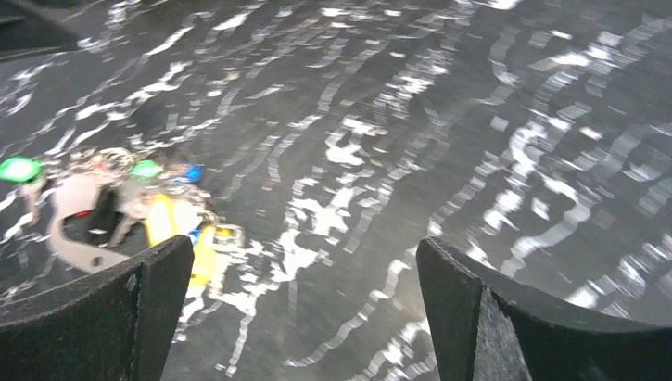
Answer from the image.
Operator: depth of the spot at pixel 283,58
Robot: 14.1 inches
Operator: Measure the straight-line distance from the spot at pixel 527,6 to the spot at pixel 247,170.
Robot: 10.5 inches
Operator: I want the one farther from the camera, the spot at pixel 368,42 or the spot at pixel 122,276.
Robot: The spot at pixel 368,42
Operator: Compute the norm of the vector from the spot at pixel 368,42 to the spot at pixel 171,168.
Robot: 7.8 inches
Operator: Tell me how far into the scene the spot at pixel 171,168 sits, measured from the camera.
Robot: 13.0 inches
